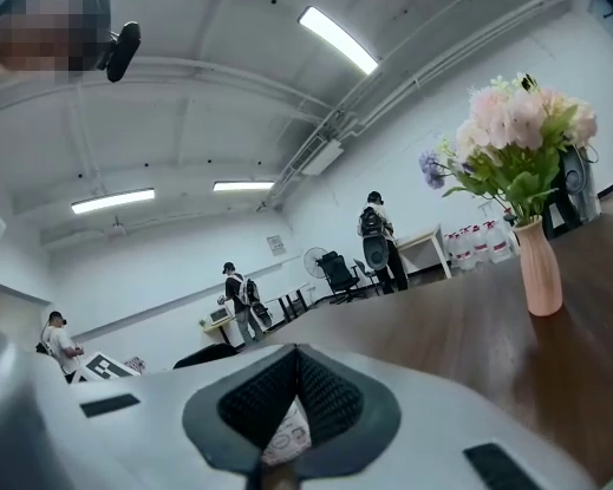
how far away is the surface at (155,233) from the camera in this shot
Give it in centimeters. About 283.2 cm
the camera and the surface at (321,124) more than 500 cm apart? No
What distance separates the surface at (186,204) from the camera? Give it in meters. About 3.098 m
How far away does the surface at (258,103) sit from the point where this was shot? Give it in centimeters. About 204.7 cm
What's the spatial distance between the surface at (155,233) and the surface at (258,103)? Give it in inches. About 115.4 in
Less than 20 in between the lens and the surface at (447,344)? Yes
